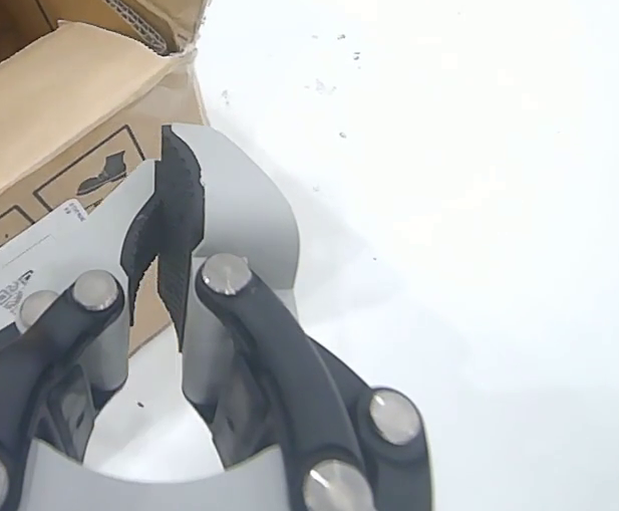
> What's the distance between pixel column 544, row 18 and pixel column 410, row 2 in centimeters?
8.3 cm
> what is distance of pixel column 362, row 270 to the camera
Use centimeters.
27.2 cm
> Let me know how far beyond pixel column 89, row 283 pixel column 410, row 2 sits along the viewing direction. Use centimeters.
26.0 cm
> So how far away from us is pixel column 536, row 74 in this picture in centimeters?
31.4 cm
